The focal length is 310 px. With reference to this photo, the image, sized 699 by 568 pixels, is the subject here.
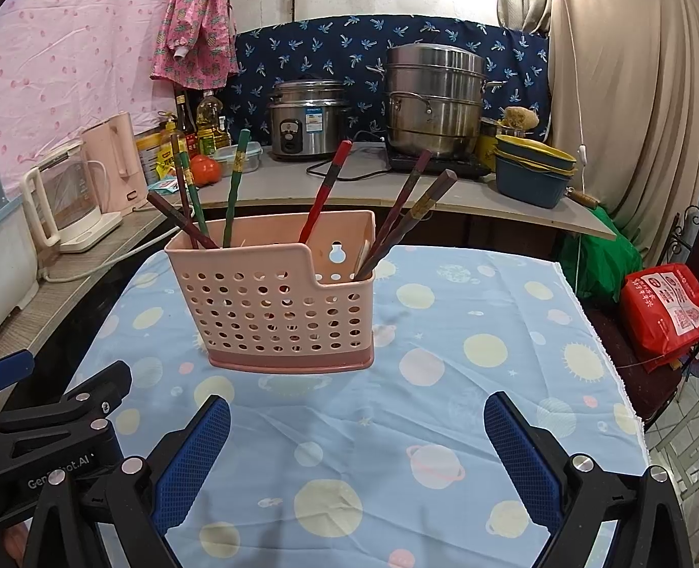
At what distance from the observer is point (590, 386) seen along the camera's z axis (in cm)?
26.6

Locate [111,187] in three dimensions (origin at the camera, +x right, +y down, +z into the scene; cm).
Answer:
(-54.1, -23.3, 54.3)

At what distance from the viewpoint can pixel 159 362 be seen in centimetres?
32.1

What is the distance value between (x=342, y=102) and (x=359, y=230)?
75.6 centimetres

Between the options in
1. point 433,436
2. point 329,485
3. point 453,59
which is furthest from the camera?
point 453,59

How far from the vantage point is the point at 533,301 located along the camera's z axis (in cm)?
39.5

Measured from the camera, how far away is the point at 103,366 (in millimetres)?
311

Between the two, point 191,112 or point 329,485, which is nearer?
point 329,485

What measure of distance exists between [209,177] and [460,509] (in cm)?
87.9

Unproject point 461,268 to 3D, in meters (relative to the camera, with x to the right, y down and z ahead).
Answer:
(0.173, -0.026, 0.468)

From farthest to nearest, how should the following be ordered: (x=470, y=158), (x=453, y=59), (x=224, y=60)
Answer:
(x=224, y=60) > (x=470, y=158) > (x=453, y=59)

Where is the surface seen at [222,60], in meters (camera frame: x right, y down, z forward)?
(-0.466, -0.831, 0.871)

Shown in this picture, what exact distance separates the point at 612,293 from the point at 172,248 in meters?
1.048

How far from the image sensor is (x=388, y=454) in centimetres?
23.4

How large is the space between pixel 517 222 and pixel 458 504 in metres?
0.730

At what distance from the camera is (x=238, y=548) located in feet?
0.536

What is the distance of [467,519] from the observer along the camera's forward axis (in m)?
0.179

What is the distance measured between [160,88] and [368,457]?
1290mm

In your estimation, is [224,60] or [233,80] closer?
[224,60]

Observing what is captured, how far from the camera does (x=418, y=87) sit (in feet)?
2.206

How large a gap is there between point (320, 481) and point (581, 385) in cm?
29.6

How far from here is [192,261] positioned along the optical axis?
244 millimetres

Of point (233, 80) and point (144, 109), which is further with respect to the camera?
point (233, 80)
